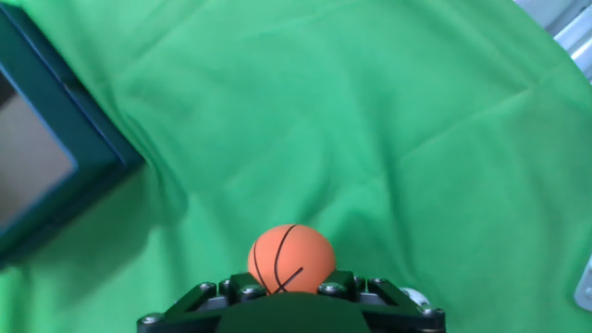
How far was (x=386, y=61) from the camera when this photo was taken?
299mm

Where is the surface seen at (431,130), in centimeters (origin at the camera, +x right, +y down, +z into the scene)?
(9.5, -2.3, 30.0)

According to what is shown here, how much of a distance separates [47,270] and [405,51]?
329mm

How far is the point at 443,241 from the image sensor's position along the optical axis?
305mm

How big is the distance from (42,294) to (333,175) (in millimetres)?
257

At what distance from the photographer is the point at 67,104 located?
293mm

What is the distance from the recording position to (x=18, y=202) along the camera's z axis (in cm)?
33.7

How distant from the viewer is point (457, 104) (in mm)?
296

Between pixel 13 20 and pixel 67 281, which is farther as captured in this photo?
pixel 67 281

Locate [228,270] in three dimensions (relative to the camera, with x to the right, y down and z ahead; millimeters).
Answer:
(-55, 84, 325)

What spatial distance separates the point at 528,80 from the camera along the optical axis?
0.946 ft

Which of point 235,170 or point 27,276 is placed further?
point 27,276

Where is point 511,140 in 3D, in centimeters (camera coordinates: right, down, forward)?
(14.8, -1.6, 29.4)

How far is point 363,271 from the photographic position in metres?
0.312

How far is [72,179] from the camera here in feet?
0.873

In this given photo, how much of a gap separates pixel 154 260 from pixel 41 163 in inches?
4.67

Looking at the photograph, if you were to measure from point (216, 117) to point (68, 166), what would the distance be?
12.5 centimetres

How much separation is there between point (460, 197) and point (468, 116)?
5.8 cm

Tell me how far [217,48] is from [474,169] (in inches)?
8.13

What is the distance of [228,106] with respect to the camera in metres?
0.315

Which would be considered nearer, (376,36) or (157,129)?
(376,36)
